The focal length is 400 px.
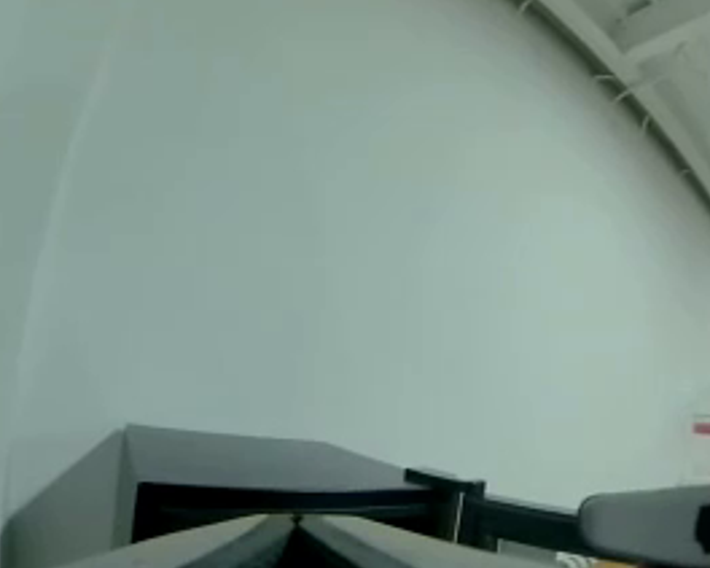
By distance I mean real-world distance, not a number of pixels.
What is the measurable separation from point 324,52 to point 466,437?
106.0 cm

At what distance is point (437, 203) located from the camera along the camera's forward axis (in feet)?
3.58

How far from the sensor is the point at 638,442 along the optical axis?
1661 millimetres

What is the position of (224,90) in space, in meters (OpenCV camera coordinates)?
(-0.266, -0.418, 0.792)

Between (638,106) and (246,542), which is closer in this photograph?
(246,542)

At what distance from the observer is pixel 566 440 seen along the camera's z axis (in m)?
1.31

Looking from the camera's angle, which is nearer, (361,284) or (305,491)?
(305,491)

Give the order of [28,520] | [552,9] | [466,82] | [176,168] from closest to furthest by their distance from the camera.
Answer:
[28,520] < [176,168] < [466,82] < [552,9]

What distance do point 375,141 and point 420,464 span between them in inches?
31.60

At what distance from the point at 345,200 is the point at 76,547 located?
87.6 centimetres

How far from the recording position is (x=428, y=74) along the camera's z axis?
1187mm

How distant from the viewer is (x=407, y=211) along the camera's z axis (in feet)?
3.36

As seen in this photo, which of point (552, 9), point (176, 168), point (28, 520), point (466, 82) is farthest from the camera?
point (552, 9)

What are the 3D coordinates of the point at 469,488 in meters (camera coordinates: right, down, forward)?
(0.141, 0.239, 0.448)

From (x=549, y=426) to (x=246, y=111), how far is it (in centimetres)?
128.1

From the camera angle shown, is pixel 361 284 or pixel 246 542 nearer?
pixel 246 542

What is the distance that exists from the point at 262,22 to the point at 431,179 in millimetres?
587

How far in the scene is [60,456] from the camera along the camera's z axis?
514 millimetres

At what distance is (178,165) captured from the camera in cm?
70.9

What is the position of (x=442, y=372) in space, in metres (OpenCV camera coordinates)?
(0.222, 0.221, 1.010)

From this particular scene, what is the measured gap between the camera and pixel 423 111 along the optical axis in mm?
1135

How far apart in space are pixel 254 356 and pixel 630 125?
2.58 metres

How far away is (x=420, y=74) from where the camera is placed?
3.829 feet
